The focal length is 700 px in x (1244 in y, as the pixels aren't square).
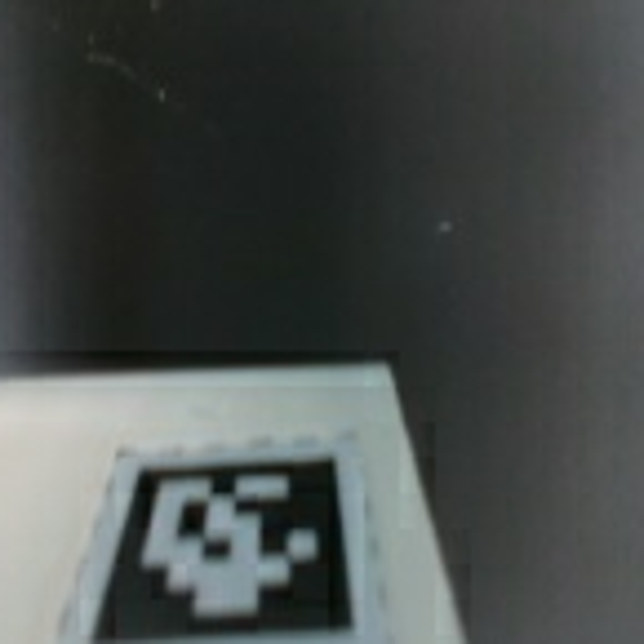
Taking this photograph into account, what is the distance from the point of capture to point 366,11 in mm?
137

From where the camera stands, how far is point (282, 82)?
13.7 cm

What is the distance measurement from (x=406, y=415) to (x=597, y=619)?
0.054 metres

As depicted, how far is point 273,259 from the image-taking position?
0.465ft

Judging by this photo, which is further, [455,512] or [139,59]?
[455,512]

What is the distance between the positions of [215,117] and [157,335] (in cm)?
2.8

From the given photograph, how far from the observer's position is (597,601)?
161 millimetres

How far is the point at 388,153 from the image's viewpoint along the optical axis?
0.463 feet

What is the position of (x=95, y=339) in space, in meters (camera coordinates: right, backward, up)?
(-0.046, -0.140, -0.002)

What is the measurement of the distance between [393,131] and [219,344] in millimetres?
43

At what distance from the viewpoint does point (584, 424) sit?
0.507 feet

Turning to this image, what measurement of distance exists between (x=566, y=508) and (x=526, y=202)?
0.041 meters

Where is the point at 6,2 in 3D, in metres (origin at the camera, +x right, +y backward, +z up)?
(-0.058, -0.129, 0.033)

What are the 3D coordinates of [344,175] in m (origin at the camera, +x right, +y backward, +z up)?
(0.004, -0.141, 0.017)

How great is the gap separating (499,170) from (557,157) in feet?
0.039

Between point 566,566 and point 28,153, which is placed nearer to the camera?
point 28,153

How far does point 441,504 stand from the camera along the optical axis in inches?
6.05

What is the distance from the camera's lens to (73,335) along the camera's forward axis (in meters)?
0.140

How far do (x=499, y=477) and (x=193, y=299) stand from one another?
7.0 cm

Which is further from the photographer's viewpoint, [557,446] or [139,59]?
[557,446]

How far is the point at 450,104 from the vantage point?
0.463 ft
